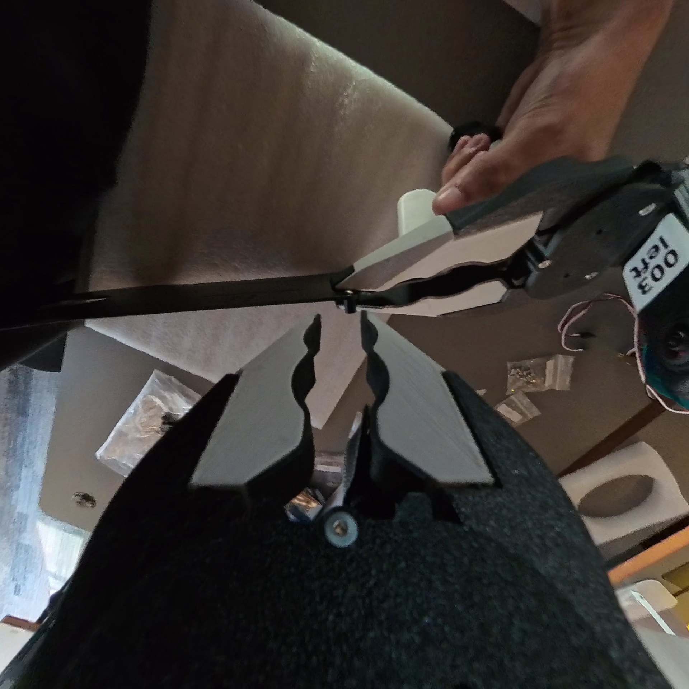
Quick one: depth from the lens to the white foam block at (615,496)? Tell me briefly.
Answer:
Close to 36.1 centimeters.
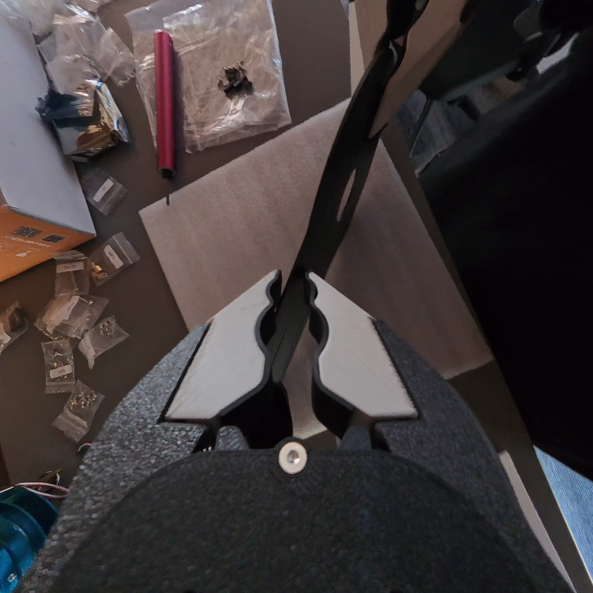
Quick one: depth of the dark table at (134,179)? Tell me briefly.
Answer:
Close to 30.0 centimeters.
